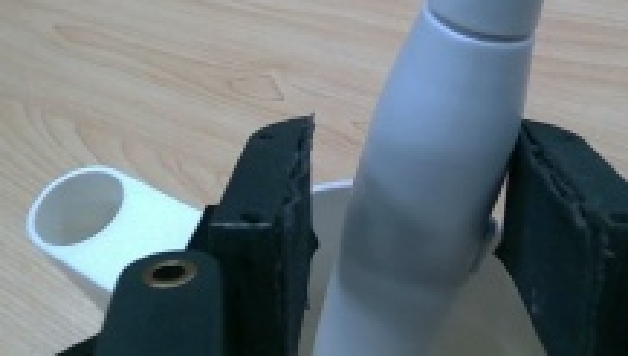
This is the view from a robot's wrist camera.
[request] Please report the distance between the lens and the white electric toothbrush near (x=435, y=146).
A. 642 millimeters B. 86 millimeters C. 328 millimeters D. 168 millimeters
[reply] B. 86 millimeters
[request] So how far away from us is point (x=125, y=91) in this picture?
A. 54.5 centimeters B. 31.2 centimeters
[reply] B. 31.2 centimeters
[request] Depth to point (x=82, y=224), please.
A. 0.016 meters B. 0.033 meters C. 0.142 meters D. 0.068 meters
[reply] C. 0.142 meters
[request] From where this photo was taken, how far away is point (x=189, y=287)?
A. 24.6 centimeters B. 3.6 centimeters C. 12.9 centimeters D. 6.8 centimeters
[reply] D. 6.8 centimeters
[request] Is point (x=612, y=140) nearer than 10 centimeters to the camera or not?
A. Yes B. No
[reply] B. No
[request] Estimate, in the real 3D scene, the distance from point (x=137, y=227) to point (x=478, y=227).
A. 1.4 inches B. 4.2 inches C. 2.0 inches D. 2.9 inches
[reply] D. 2.9 inches
